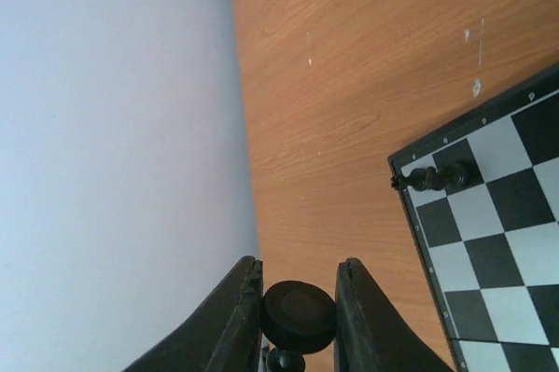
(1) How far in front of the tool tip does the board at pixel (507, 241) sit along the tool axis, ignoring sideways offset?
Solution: 10.0 centimeters
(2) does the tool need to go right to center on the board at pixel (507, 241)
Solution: yes
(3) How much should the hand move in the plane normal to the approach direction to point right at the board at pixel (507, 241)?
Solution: right 12.3 centimeters; down 7.8 centimeters
